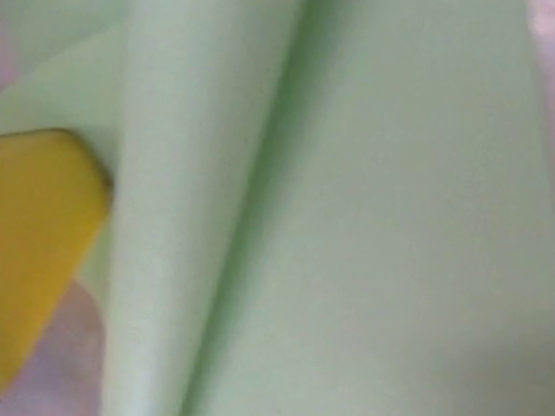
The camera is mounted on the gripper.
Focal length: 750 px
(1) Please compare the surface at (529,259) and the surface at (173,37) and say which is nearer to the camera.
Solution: the surface at (529,259)
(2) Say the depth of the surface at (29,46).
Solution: 0.140 meters
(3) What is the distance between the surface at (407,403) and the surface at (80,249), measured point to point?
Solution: 0.061 meters
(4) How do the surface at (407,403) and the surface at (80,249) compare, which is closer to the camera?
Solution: the surface at (407,403)
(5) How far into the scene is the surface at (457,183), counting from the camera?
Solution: 0.085 meters
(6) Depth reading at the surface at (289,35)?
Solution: 0.094 meters
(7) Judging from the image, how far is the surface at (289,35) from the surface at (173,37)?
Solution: 0.019 meters
